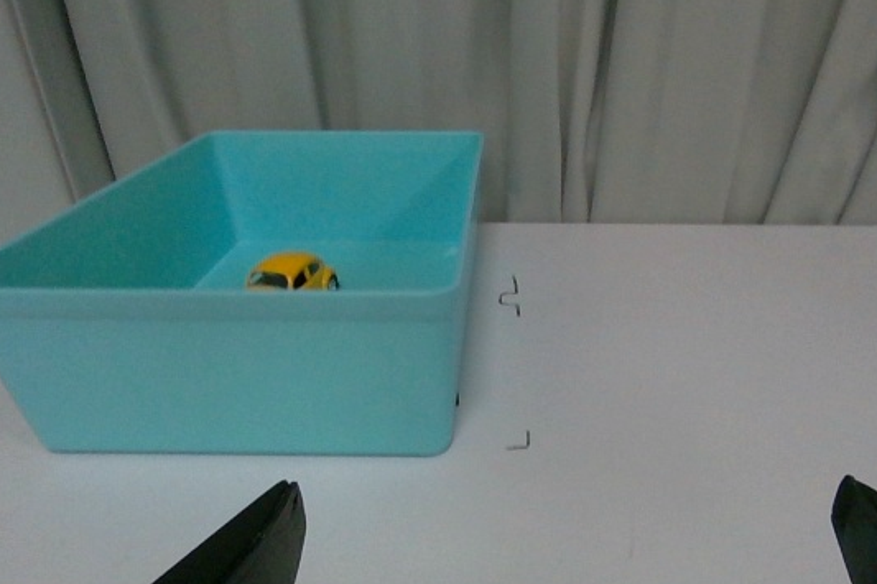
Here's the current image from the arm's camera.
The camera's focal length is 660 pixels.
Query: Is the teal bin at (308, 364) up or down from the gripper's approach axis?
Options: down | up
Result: down
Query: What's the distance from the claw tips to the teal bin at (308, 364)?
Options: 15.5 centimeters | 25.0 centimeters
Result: 25.0 centimeters
